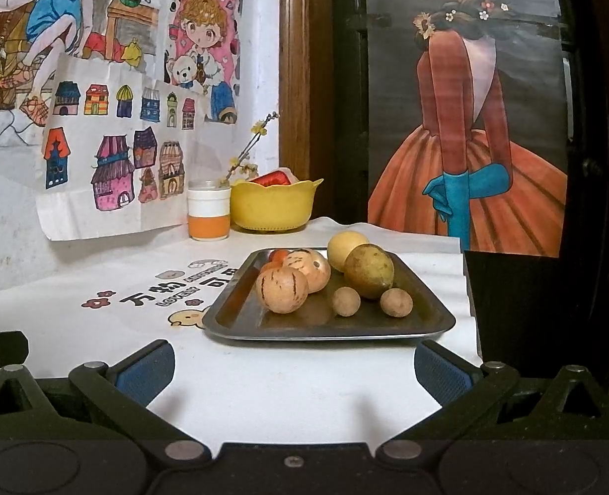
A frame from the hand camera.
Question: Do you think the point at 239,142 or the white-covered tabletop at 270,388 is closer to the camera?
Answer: white-covered tabletop at 270,388

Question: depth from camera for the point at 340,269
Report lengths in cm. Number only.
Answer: 46.3

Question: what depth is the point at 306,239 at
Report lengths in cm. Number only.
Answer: 69.9

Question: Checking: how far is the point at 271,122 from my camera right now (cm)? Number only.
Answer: 89.1

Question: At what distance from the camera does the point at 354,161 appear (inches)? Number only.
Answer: 41.3

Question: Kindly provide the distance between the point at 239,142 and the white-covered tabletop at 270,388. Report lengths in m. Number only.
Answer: 0.719

